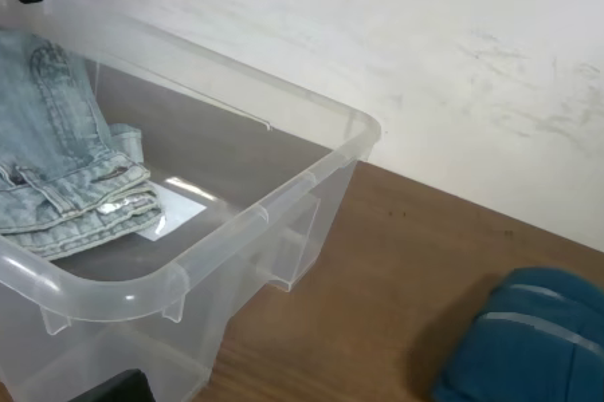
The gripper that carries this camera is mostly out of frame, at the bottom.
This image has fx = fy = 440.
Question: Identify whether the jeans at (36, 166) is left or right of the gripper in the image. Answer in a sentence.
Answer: The jeans are positioned to the gripper's left.

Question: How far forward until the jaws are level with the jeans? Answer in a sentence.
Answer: The approach depth from the fingertips to the jeans is about 25.0cm.

